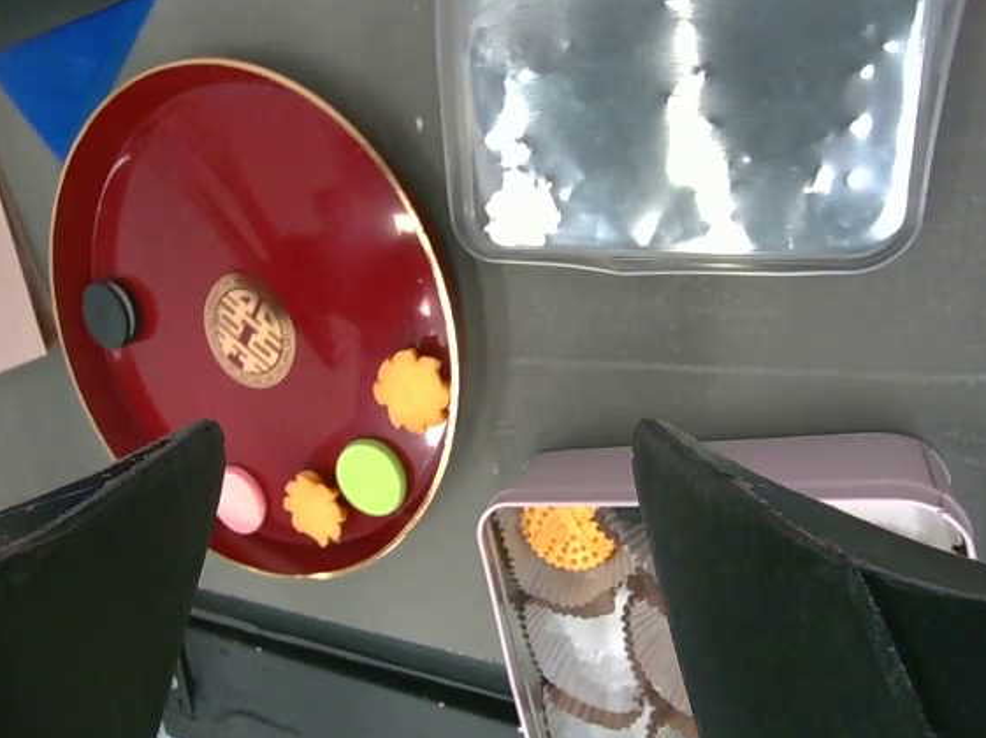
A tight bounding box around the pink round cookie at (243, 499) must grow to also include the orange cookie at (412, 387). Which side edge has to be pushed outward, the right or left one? Right.
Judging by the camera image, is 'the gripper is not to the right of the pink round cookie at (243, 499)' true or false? False.
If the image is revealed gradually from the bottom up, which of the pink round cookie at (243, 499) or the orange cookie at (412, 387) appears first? The pink round cookie.
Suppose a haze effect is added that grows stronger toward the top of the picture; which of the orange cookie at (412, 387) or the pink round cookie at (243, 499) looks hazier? The orange cookie.
